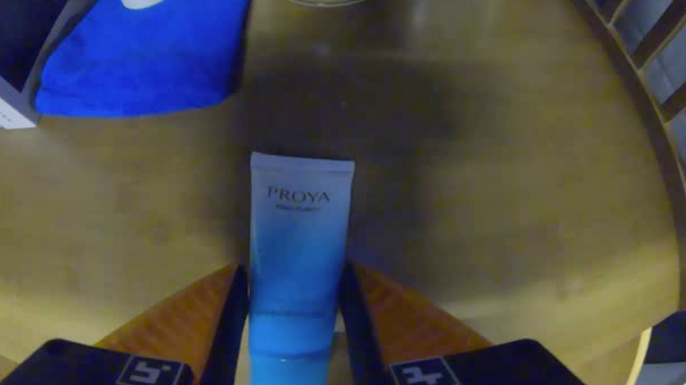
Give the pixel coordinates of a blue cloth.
(158, 41)
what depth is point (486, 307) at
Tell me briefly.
Approximately 6.0 inches.
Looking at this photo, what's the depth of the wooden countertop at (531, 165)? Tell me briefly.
I'd estimate 6.9 inches.
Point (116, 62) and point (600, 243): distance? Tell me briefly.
roughly 11.7 inches
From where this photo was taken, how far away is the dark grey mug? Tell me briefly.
I don't see the dark grey mug anywhere in the frame.
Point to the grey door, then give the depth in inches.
There isn't a grey door in this view.
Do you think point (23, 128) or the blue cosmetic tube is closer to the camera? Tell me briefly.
The blue cosmetic tube sits closer.
